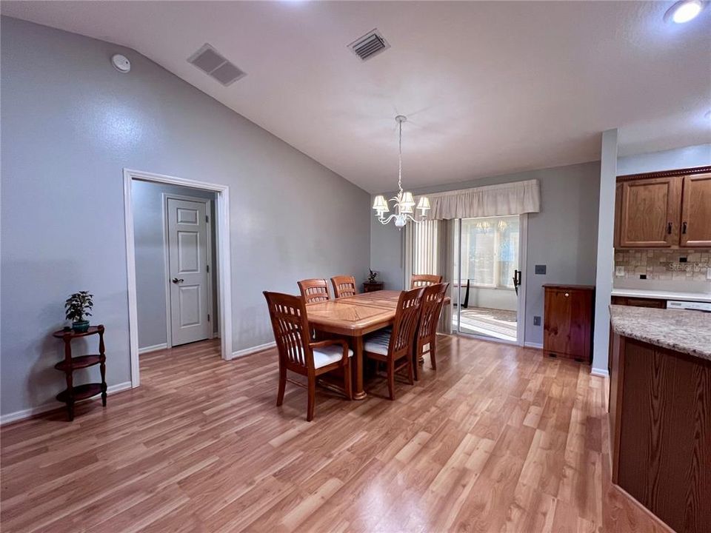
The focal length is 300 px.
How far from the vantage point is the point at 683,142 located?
3195 mm

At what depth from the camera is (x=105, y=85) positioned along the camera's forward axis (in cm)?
265

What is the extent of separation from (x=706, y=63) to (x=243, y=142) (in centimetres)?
412

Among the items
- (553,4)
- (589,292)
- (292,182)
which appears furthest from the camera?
(292,182)

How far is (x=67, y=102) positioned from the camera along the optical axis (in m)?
2.46

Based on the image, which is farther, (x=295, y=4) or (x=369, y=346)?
(x=369, y=346)

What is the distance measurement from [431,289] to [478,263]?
245 cm

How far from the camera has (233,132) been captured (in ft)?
11.7

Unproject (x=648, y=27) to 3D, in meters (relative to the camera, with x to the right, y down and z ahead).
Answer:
(1.84, -1.50, 1.90)

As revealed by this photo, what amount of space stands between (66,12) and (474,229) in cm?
487

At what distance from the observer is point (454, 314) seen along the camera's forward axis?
5.03m

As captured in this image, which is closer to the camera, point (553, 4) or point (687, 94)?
point (553, 4)

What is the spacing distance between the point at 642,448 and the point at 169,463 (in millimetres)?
2608

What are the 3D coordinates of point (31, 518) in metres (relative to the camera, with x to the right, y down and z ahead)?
(-1.57, 1.22, 1.46)

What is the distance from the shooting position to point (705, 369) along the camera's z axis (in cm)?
127

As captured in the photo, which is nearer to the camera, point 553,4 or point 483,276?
point 553,4

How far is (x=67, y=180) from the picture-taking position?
2471 mm

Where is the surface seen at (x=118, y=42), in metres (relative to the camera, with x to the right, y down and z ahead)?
(-2.10, -1.99, 2.68)

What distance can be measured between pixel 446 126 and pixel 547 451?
3.01 metres

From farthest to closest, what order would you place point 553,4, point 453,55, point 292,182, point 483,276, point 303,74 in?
point 483,276
point 292,182
point 303,74
point 453,55
point 553,4

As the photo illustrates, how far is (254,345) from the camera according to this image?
389 centimetres

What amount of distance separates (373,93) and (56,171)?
2757 millimetres

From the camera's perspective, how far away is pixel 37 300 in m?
2.36
